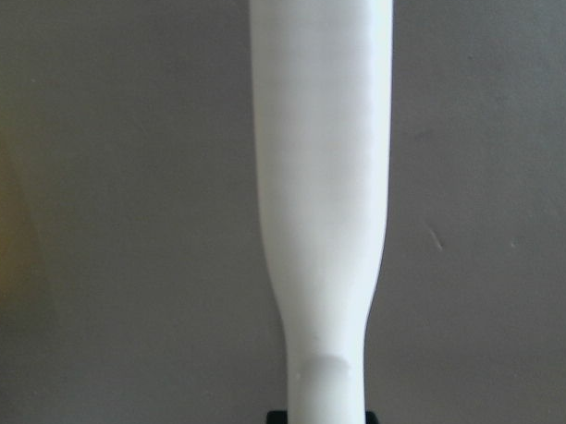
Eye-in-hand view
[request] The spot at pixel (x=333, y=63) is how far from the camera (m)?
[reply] 0.109 m from the camera.
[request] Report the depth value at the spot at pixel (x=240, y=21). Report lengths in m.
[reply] Maybe 0.260 m.
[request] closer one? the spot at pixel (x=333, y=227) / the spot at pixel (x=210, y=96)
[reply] The spot at pixel (x=333, y=227) is in front.
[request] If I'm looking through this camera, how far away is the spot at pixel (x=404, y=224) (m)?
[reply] Roughly 0.274 m.
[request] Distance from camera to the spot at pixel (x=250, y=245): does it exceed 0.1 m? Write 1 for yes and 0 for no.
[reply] 1
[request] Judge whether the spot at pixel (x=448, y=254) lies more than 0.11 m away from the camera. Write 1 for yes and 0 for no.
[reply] 1
